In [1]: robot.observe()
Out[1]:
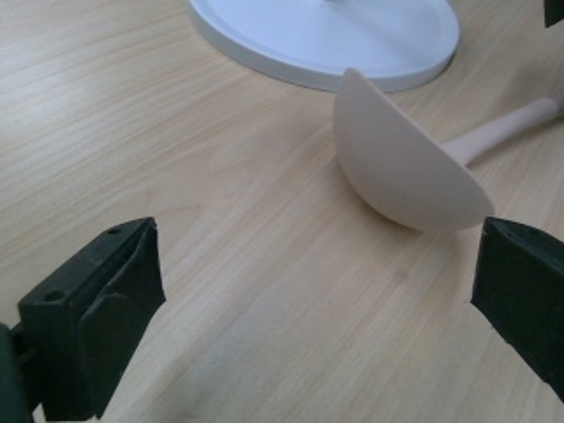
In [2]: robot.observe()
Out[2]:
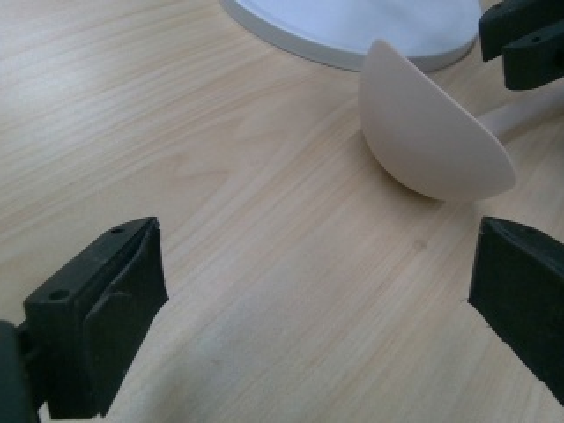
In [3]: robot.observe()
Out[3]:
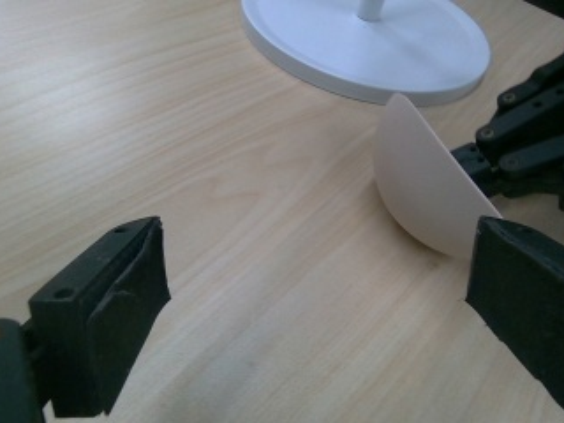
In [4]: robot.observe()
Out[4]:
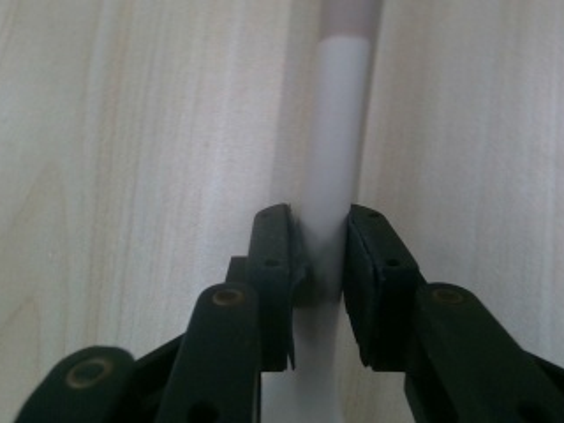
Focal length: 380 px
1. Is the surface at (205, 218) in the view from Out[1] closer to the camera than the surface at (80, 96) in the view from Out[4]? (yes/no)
No
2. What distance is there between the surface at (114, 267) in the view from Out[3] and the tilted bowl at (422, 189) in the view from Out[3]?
123mm
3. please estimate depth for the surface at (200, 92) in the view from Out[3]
243mm
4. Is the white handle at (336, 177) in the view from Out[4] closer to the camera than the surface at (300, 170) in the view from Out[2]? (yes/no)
Yes
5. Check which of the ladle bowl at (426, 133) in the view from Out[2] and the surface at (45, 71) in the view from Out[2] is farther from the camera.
The surface at (45, 71) in the view from Out[2]
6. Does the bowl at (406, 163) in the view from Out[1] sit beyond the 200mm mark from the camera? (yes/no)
No
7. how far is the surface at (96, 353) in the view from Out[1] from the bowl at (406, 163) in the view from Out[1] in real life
116mm
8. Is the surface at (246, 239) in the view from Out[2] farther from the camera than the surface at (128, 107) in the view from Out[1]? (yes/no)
No
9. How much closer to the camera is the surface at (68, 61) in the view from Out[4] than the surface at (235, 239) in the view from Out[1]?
46mm
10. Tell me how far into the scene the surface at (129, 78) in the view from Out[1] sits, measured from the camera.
218mm
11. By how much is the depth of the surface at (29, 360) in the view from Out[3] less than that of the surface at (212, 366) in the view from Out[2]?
73mm
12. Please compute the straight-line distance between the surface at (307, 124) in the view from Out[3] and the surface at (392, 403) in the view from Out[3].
161mm
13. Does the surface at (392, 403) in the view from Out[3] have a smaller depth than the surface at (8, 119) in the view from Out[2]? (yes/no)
Yes
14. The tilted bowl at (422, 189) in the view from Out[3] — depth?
156mm
